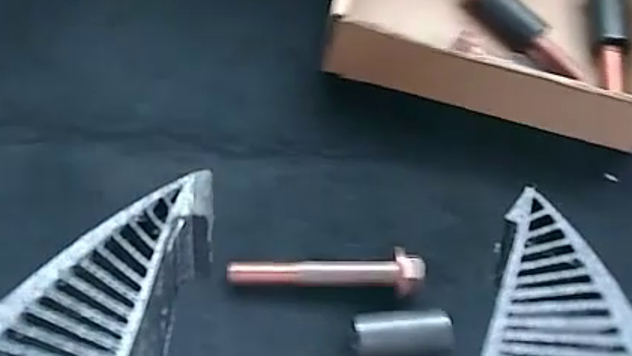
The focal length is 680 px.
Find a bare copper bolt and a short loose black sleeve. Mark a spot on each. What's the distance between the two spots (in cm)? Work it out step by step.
Bare copper bolt: at (319, 269), depth ~ 25.9 cm
Short loose black sleeve: at (404, 337), depth ~ 24.1 cm
Difference in the image plane ~ 3.4 cm
Depth difference = 25.9 - 24.1 = 1.8 cm
Total distance = sqrt(difference in the image plane**2 + depth difference**2) = sqrt(3.4**2 + 1.8**2) = 3.8 cm
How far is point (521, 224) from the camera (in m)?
0.109
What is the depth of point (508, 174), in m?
0.298
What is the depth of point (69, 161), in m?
0.282
